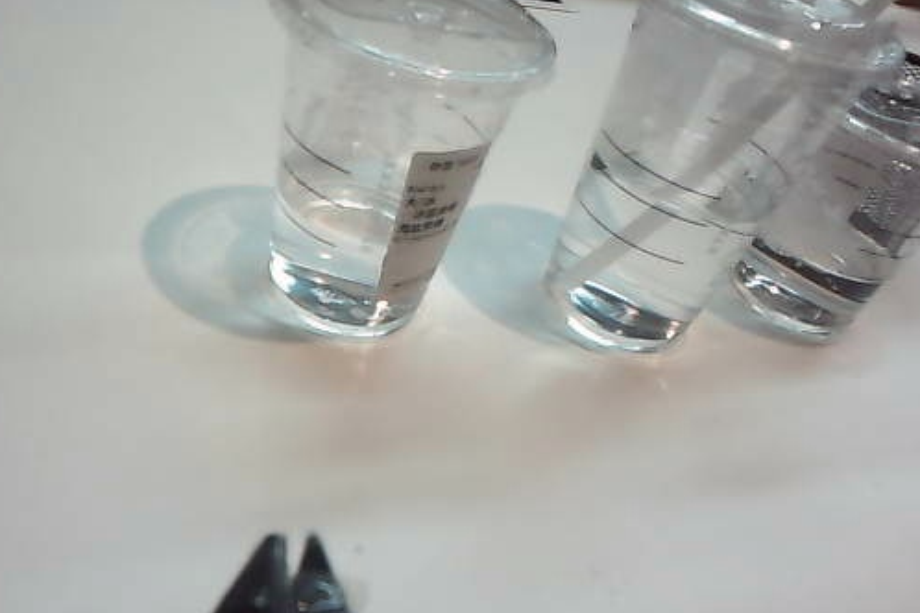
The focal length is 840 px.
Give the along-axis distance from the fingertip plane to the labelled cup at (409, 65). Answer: The approach-axis offset between the TCP and the labelled cup at (409, 65) is 17.7 centimetres.
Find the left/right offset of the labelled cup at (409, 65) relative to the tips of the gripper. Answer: Centering the tool tip on the labelled cup at (409, 65) calls for a sideways translation of 1.8 centimetres to the right.
